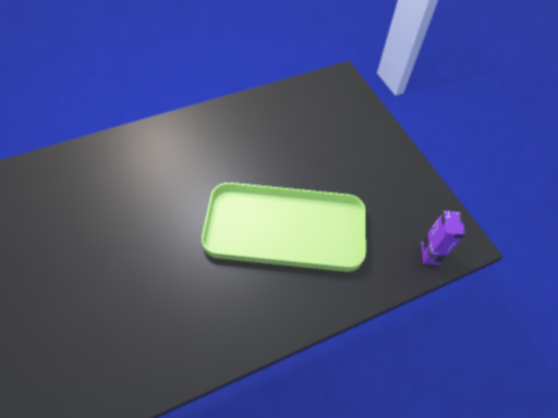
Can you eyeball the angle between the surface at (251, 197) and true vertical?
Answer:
about 89°
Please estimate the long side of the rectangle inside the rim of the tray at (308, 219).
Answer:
about 34.7 centimeters
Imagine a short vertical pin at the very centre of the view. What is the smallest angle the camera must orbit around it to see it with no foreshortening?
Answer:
about 58°
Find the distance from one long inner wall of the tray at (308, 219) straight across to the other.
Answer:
about 17.8 centimeters
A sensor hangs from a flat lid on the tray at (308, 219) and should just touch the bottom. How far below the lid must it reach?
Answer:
about 2.2 centimeters
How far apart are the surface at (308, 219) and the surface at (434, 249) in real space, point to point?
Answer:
about 27.5 centimeters
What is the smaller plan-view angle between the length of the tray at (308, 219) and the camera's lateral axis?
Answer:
about 6°
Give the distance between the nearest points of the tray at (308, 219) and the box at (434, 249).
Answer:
about 12.9 centimeters
